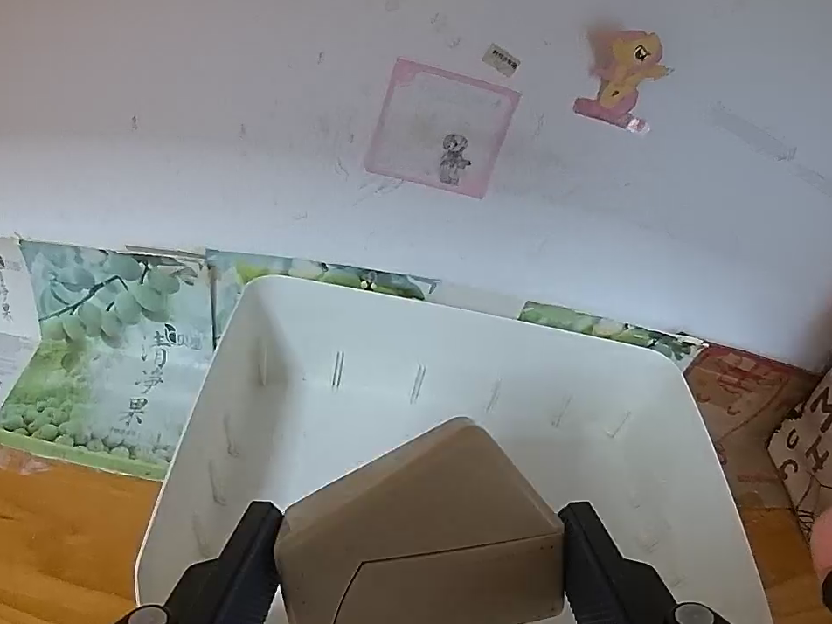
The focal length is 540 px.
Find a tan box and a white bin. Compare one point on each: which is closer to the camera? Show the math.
Tan box: pixel (436, 541), depth ≈ 9.8 cm
White bin: pixel (324, 376), depth ≈ 38.9 cm
Comparison: 9.8 < 38.9
Closer to the camera: tan box
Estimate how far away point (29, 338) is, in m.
0.359
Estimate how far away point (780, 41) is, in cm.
22.5
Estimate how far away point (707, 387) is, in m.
0.421
